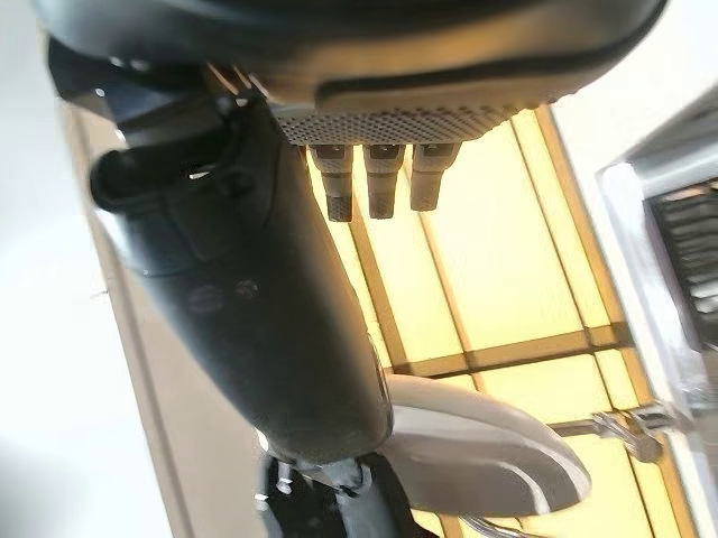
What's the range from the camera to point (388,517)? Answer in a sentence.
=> It's about 19.8 cm away.
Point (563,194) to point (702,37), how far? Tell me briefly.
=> Looks like 42.8 cm.
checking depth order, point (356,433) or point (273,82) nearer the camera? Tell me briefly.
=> Point (273,82), by the look of it.
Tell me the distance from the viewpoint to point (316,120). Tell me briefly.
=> Around 6.7 cm.
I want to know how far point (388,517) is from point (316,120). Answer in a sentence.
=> I get 21.6 cm.
